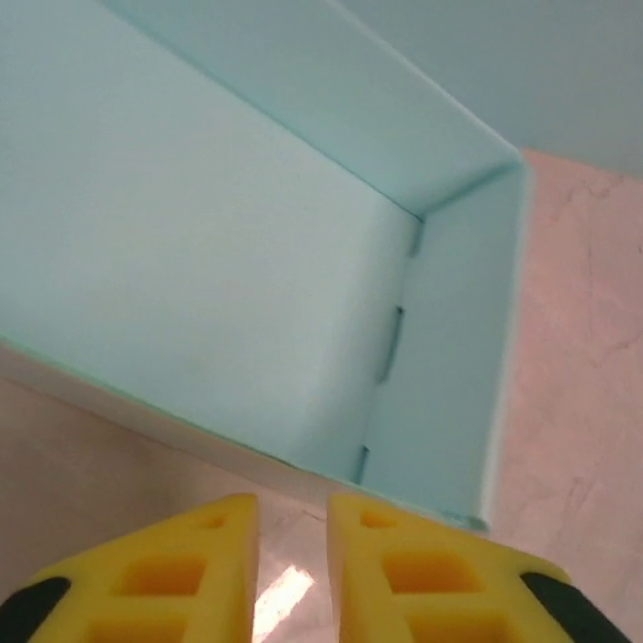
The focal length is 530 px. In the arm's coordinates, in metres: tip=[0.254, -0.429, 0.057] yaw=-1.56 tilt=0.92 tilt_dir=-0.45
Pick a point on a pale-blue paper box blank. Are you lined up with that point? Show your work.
Pale-blue paper box blank: pixel (232, 220)
Going straight down, the gripper lands at: (215, 519)
Gap right in the image: about 0.000 m
Gap up in the image: about 0.078 m
Image right, in the arm's axes = (cos(yaw), sin(yaw)) = (cos(-1.56), sin(-1.56)) = (0.011, -1.000)
Image up, in the arm's axes = (-sin(yaw), cos(yaw)) = (1.000, 0.011)
Move = gap right * image right + gap up * image up = 0.000 * (0.011, -1.000) + 0.078 * (1.000, 0.011) = (0.078, 0.001) m
Target = tip + move = (0.254, -0.429) + (0.078, 0.001) = (0.332, -0.428) m
Distance to move = sqrt(0.078^2 + 0.001^2) = 0.078 m
Lined up (within 0.02 m)? 0.078 >= 0.02, so no
